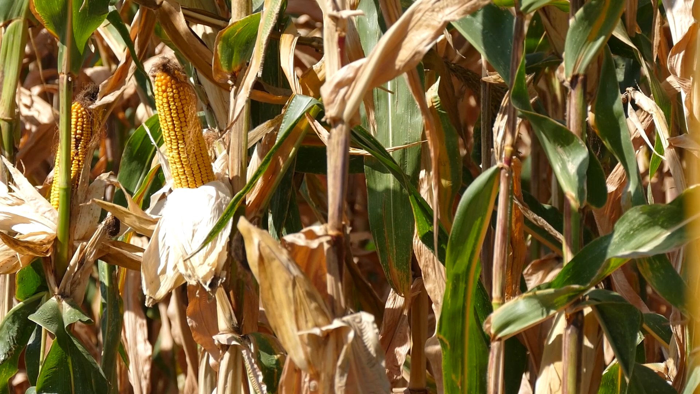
<question>camera to the dried brown leaf at (284, 294) distance pls
(in meters) Format: JSON</question>
<answer>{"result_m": 0.941}</answer>
<question>Camera distance of the second corn cob at (181, 127), in meters? Format: JSON</question>
<answer>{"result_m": 1.128}</answer>
<question>Camera-wise, the drooping leaf at (463, 290) or the thick green stalk at (64, 167), which is closer? Format: JSON</question>
<answer>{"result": "drooping leaf"}</answer>
<question>Who's farther from the camera here, the ear of corn on stalk at (185, 196) or pixel (454, 9)? Format: JSON</question>
<answer>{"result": "ear of corn on stalk at (185, 196)"}</answer>
<question>what is distance between the dried brown leaf at (284, 294) and the drooping leaf at (463, 290)
(in meters) Format: JSON</question>
<answer>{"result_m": 0.209}</answer>
<question>Between pixel (311, 240) and pixel (97, 9), what's closest to the camera? Format: JSON</question>
<answer>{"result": "pixel (311, 240)"}</answer>
<question>Distance of pixel (70, 241) from the lens, in meters? Format: JSON</question>
<answer>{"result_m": 1.263}</answer>
<question>Please give distance of the thick green stalk at (64, 167) from the ear of corn on stalk at (185, 196). (in meters) Format: JSON</question>
<answer>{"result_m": 0.205}</answer>
